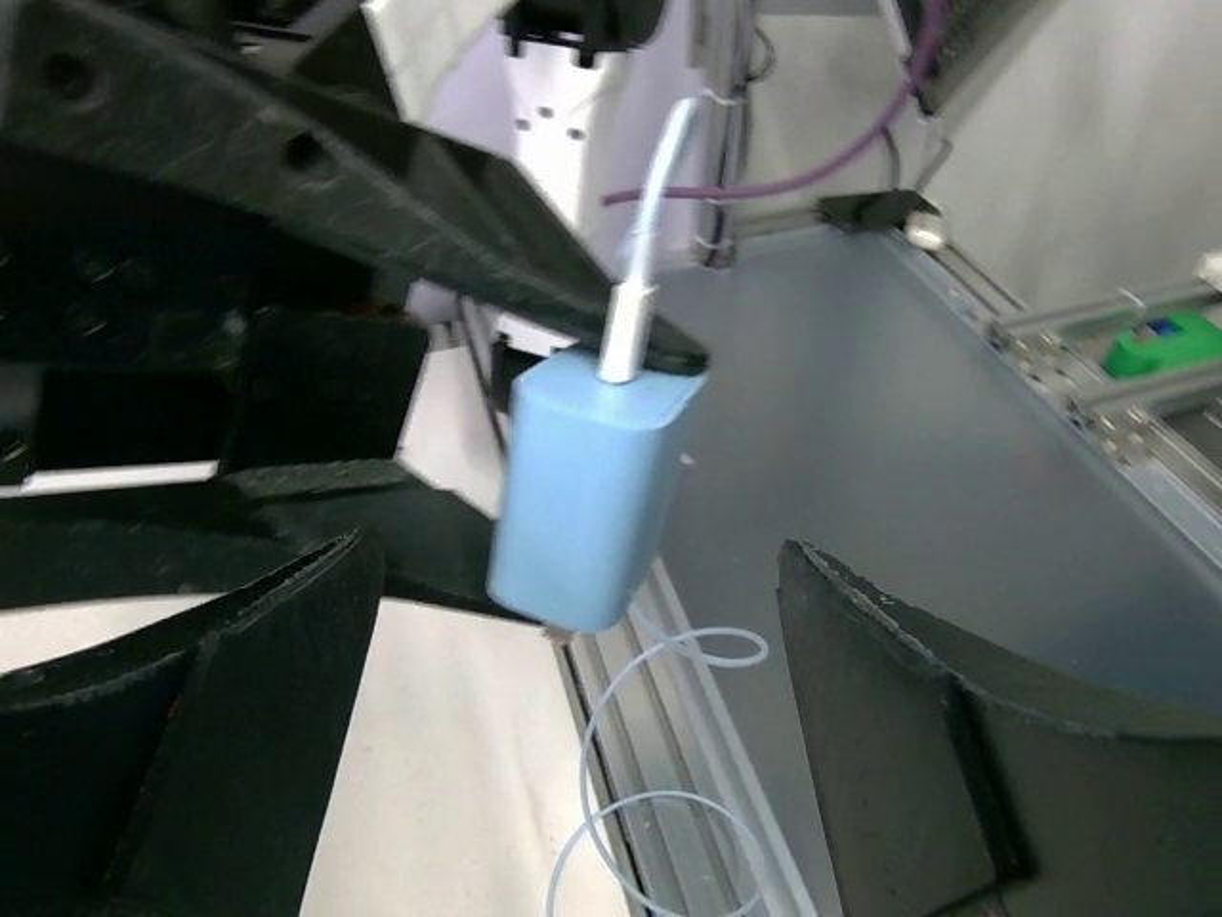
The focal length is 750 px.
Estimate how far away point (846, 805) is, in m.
0.105
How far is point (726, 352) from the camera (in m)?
0.760
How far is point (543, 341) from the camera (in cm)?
50.4
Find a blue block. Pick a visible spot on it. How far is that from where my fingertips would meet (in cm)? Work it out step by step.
Where the fingertips would meet: pixel (578, 552), depth: about 14.9 cm
Blue block: pixel (596, 447), depth: about 12.2 cm
Forward = object depth - fingertip depth = 12.2 - 14.9 = -2.7 cm
Right of the fingertips: about 0.4 cm
Down from the fingertips: about -2.0 cm
Total distance = sqrt(forward^2 + right^2 + down^2) = sqrt((-2.7)^2 + 0.4^2 + (-2.0)^2) = 3.4 cm
